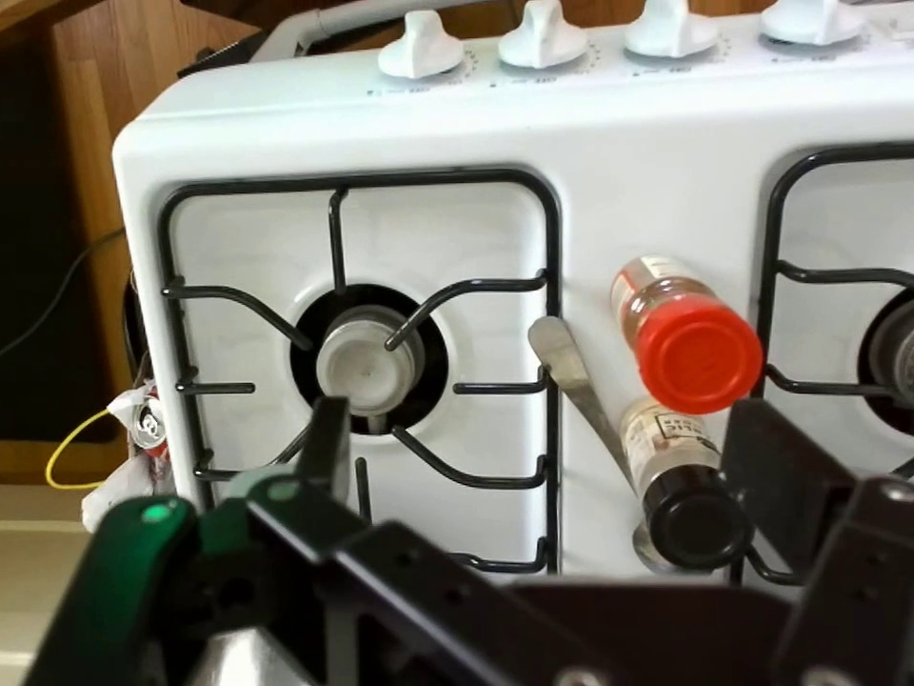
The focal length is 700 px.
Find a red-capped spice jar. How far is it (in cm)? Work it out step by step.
Position in the image: (695, 346)
Endpoints: (641, 378), (716, 296)
Span in pixels = √((716 − 641)² + (378 − 296)²) = 111 px
Physical span ≈ 4.2 cm
Distance = focal length × physical span ÷ span in pixels = 700 × 4.2 ÷ 111 = 26.5 cm
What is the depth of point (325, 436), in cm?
13.5
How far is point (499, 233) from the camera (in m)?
0.388
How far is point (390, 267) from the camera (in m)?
0.413
